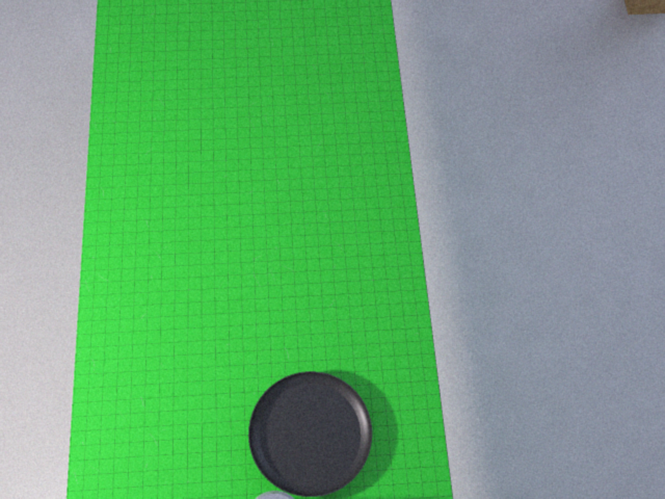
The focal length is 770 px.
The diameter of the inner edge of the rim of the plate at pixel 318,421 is 17.6 cm.
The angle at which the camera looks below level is 67°.
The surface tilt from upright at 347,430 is 90°.
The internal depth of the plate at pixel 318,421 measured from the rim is 1.5 cm.
